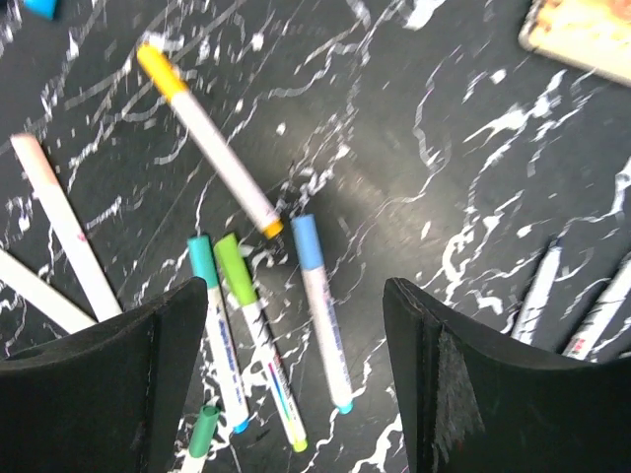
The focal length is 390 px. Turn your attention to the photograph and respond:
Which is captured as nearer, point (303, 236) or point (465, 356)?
point (465, 356)

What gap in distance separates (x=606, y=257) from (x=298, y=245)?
0.186m

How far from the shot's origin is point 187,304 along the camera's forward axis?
122 mm

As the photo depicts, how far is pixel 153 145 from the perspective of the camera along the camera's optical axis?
8.68 inches

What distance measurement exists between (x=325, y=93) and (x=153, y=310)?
6.31 inches

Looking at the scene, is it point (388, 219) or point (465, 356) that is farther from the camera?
point (388, 219)

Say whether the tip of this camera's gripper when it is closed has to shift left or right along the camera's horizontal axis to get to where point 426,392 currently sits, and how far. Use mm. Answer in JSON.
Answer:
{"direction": "right", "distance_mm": 36}

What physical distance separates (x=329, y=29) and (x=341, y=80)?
0.092 feet

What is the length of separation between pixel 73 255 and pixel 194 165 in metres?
0.088

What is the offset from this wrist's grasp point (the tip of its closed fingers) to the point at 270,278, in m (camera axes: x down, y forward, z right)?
(0.006, 0.083, -0.019)

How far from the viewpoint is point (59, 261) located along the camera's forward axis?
230 mm

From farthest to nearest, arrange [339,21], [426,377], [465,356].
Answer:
[339,21], [426,377], [465,356]

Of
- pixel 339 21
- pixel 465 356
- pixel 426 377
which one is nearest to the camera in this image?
pixel 465 356

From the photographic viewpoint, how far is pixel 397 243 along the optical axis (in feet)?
0.754

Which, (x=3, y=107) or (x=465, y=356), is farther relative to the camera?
(x=3, y=107)

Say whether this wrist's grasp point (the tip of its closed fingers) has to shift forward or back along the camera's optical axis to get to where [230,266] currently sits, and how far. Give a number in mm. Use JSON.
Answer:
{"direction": "forward", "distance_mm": 72}

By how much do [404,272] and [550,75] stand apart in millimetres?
138

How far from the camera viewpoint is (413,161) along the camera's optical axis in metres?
0.223

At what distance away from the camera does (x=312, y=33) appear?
0.212 metres

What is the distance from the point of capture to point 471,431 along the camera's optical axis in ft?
0.236

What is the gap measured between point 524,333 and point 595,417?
208 mm

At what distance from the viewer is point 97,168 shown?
222mm

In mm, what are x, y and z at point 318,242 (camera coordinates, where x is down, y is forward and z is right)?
(2, 229, 2)

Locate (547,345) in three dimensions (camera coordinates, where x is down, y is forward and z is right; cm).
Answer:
(6.6, 24.0, 14.5)

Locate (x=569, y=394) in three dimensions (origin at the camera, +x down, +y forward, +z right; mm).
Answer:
(20, 50, 33)

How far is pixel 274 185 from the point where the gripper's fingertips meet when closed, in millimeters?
91

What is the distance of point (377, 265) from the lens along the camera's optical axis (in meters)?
0.232
